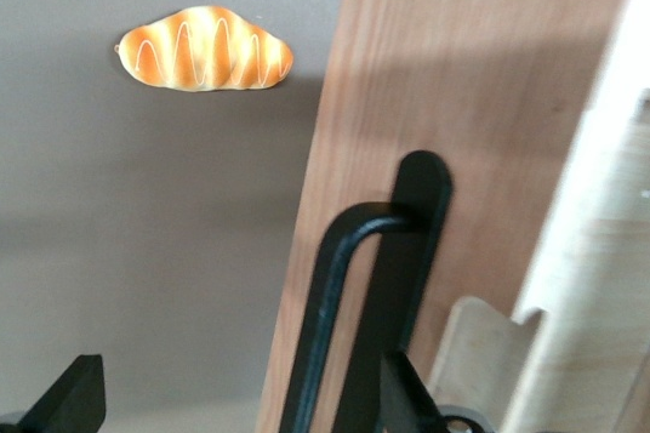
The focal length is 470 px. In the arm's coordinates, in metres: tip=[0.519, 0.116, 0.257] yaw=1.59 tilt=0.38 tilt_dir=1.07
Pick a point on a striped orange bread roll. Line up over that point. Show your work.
Striped orange bread roll: pixel (201, 47)
Spot straight below the gripper: (155, 150)
Error right in the picture ≈ 0.038 m
Error up in the picture ≈ 0.083 m
Picture right, in the arm's axes = (cos(yaw), sin(yaw)) = (cos(1.59), sin(1.59)) = (-0.019, 1.000)
Picture up, in the arm's axes = (-sin(yaw), cos(yaw)) = (-1.000, -0.019)
Move = error right × picture right + error up × picture up = 0.038 × (-0.019, 1.000) + 0.083 × (-1.000, -0.019) = (-0.084, 0.036) m
New position = tip + move = (0.519, 0.116) + (-0.084, 0.036) = (0.435, 0.152) m
Length of the move = √((-0.084)² + 0.036²) = 0.091 m
Lined up to begin with (within 0.02 m)? 0.091 ≥ 0.02, so no
